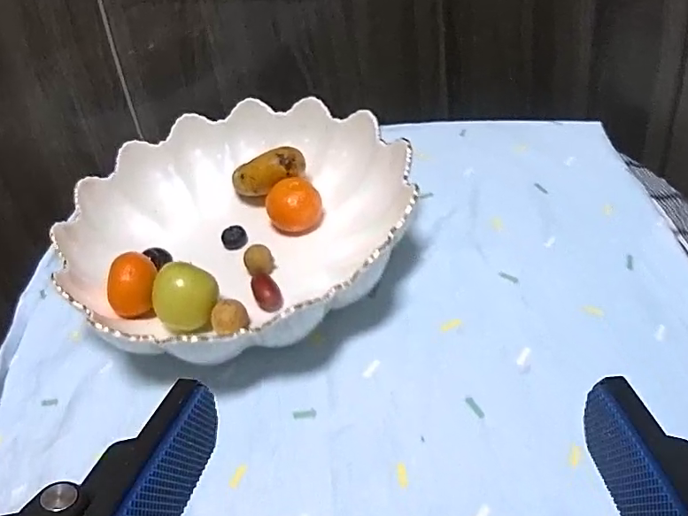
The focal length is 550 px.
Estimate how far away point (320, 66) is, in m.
0.68
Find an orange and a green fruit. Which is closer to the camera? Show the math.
Orange: at (295, 205), depth ≈ 41.9 cm
Green fruit: at (187, 294), depth ≈ 33.8 cm
Depths: 33.8 < 41.9
Answer: green fruit
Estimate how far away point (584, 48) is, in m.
0.55
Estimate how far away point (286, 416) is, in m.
0.31
